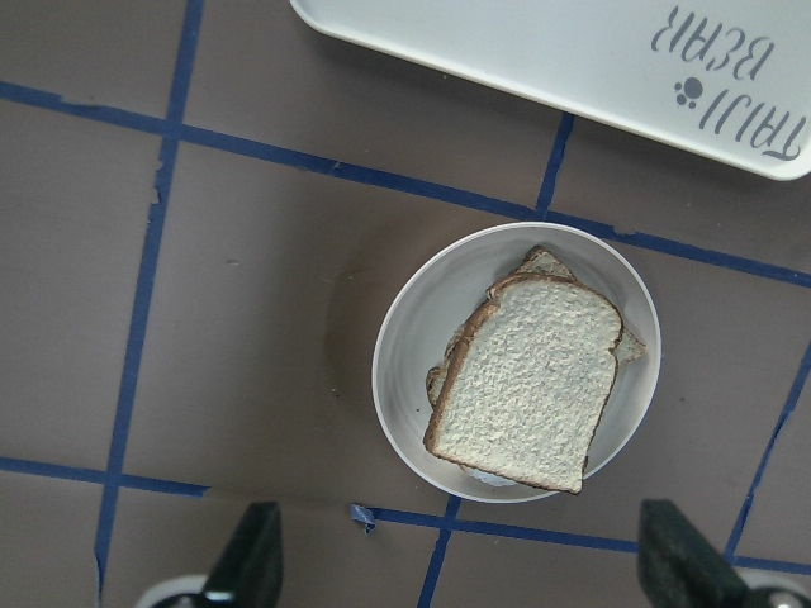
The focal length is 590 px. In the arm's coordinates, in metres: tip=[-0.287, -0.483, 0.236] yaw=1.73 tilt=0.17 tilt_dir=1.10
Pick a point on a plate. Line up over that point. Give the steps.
Plate: pixel (444, 291)
Spot straight below the gripper: (383, 326)
Error right in the image ≈ 0.044 m
Error up in the image ≈ 0.015 m
Image right, in the arm's axes = (cos(yaw), sin(yaw)) = (cos(1.73), sin(1.73)) = (-0.159, 0.987)
Image up, in the arm's axes = (-sin(yaw), cos(yaw)) = (-0.987, -0.159)
Move = error right · image right + error up · image up = 0.044 · (-0.159, 0.987) + 0.015 · (-0.987, -0.159) = (-0.022, 0.041) m
Goal = tip + move = (-0.287, -0.483) + (-0.022, 0.041) = (-0.309, -0.442) m
Length of the move = √((-0.022)² + 0.041²) = 0.047 m
Lined up before the move (within 0.02 m)? 0.047 ≥ 0.02, so no
